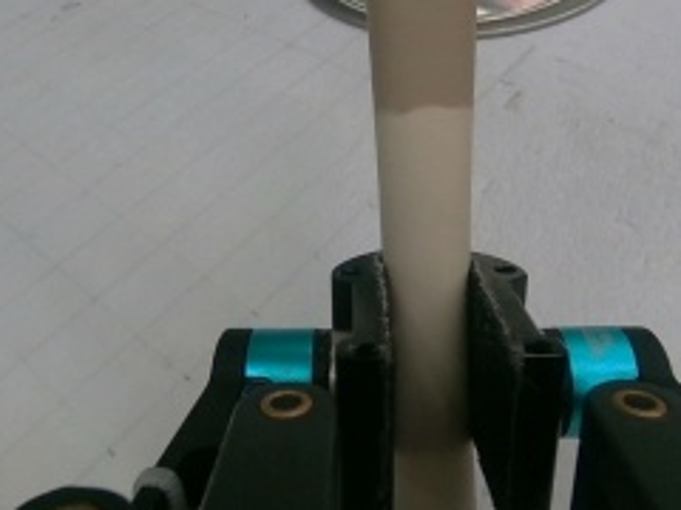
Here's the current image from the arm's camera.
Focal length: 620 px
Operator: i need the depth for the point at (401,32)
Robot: 8.0 centimetres.
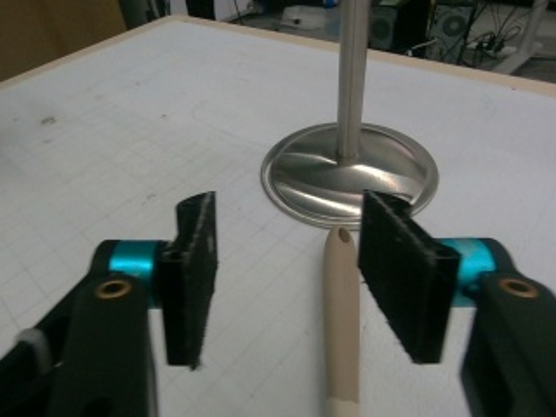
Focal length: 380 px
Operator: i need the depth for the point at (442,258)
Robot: 7.1 centimetres.
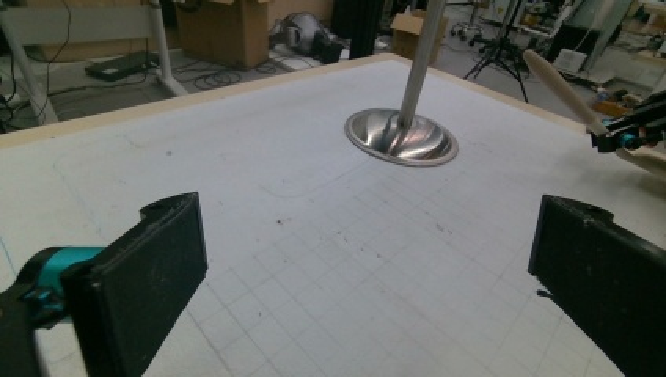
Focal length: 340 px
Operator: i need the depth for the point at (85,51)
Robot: 202.8 centimetres.
